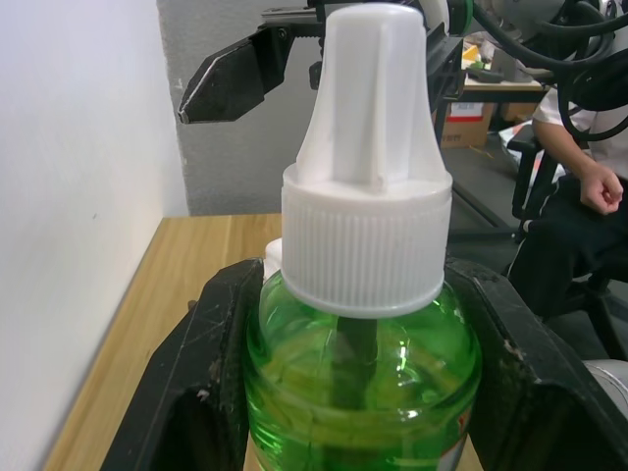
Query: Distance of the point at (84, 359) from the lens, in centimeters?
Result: 31.8 centimeters
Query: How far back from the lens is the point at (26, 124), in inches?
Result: 10.2 inches
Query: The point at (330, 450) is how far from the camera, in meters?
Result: 0.063 meters
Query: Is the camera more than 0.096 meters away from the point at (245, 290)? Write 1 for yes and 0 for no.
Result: 0
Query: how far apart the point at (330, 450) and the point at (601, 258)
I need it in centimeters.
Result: 111.5 centimeters
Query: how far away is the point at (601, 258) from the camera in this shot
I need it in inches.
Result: 36.7 inches
